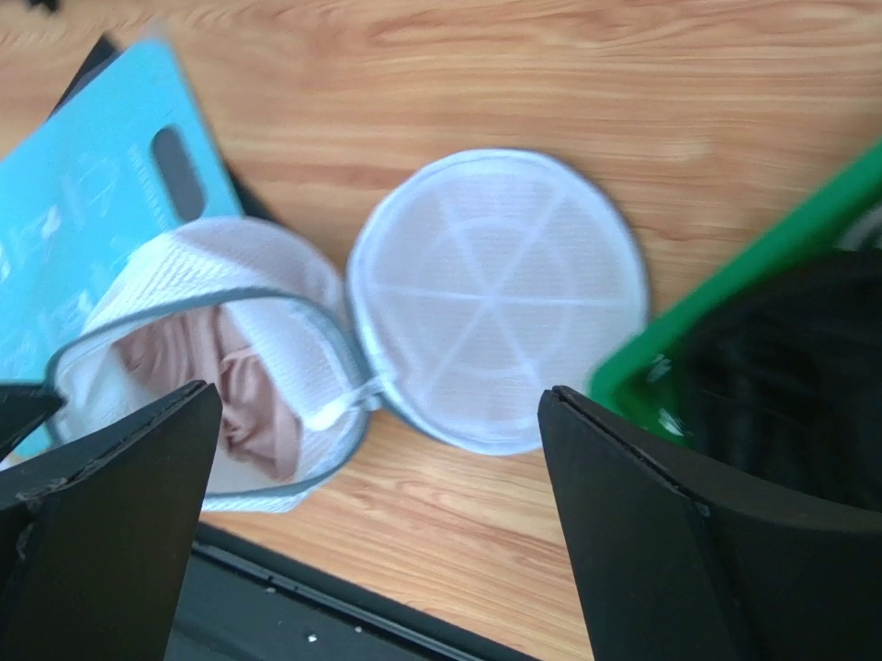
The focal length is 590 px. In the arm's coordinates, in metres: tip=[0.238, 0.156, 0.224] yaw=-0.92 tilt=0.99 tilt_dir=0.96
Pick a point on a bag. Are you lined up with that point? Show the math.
Bag: pixel (267, 262)
Spot straight below the gripper: (535, 372)
Gap right in the image ~ -0.112 m
Gap up in the image ~ 0.058 m
Image right, in the arm's axes = (cos(yaw), sin(yaw)) = (cos(-0.92), sin(-0.92)) = (0.606, -0.796)
Image up, in the arm's axes = (-sin(yaw), cos(yaw)) = (0.796, 0.606)
Move = gap right * image right + gap up * image up = -0.112 * (0.606, -0.796) + 0.058 * (0.796, 0.606) = (-0.022, 0.124) m
New position = tip + move = (0.238, 0.156) + (-0.022, 0.124) = (0.216, 0.280) m
Length of the move = sqrt((-0.022)**2 + 0.124**2) = 0.126 m
Lined up (within 0.02 m)? 0.126 >= 0.02, so no
